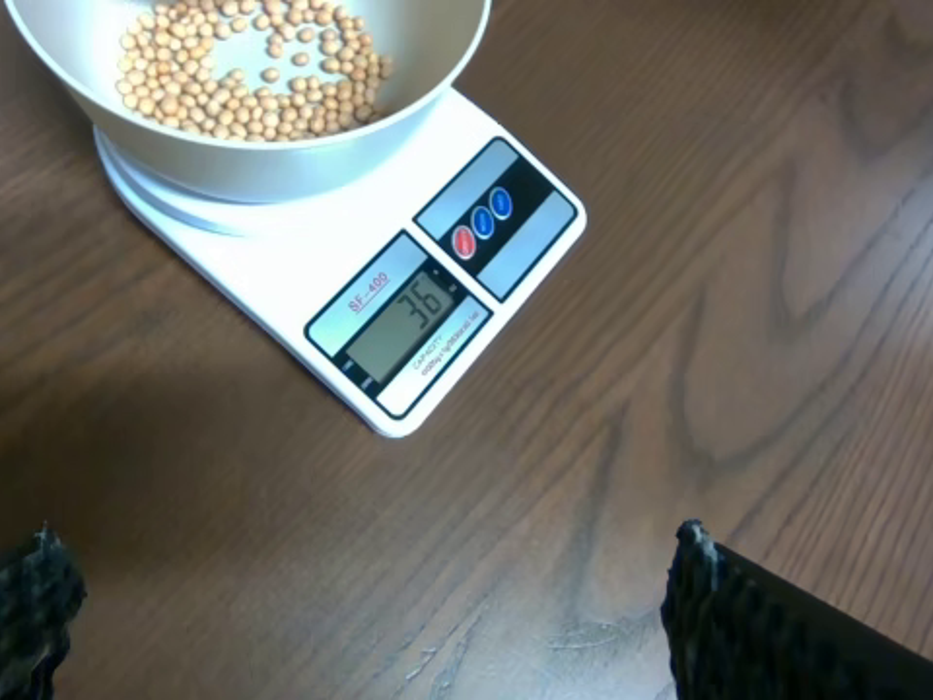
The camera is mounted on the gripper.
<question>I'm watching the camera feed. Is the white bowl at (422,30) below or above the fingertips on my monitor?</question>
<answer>Above.</answer>
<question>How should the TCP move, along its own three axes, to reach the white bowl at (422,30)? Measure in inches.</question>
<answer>0.7 in right, 3.0 in up, 8.7 in forward.</answer>
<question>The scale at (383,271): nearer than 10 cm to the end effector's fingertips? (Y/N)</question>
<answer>N.</answer>
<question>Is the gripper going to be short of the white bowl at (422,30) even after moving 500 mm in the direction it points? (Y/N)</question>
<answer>N.</answer>
